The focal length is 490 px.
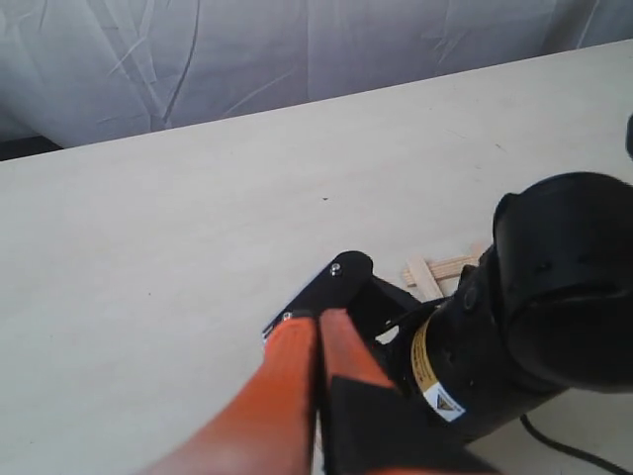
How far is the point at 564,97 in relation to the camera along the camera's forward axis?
74.4 cm

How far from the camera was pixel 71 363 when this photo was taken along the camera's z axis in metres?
0.431

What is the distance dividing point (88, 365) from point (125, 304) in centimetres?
6.4

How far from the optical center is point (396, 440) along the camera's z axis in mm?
67

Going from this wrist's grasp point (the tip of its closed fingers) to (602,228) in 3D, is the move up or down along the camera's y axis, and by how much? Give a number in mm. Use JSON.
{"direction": "up", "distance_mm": 28}

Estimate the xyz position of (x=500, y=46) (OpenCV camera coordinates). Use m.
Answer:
(0.343, -0.312, 0.906)

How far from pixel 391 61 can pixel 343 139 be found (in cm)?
27.5

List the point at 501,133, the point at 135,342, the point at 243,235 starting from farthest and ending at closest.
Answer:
the point at 501,133
the point at 243,235
the point at 135,342

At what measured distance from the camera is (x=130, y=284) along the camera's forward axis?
488 mm

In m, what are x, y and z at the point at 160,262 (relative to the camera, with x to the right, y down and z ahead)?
(-0.160, 0.049, 0.508)

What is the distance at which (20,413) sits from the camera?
0.401 metres

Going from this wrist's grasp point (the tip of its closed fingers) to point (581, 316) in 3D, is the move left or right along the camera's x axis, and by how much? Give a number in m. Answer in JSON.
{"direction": "right", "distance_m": 0.084}

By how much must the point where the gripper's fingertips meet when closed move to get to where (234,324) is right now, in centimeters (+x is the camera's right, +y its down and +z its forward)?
(-7.7, 7.1, 34.2)

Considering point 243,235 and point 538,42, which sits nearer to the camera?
point 243,235

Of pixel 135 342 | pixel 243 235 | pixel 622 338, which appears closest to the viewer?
pixel 622 338

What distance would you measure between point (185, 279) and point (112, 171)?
196mm

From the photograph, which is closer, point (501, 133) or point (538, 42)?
point (501, 133)

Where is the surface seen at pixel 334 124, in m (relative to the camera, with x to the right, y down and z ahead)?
(0.028, -0.128, 0.680)

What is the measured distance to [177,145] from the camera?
636 mm

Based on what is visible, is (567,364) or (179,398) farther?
(179,398)

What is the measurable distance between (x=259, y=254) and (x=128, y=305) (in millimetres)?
137

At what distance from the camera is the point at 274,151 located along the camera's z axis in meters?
0.634

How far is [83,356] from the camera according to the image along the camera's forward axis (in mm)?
435

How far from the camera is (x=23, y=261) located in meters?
0.504

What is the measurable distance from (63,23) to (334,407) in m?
0.723

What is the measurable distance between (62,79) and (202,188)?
0.306 m

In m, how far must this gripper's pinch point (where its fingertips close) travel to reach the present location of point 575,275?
0.092
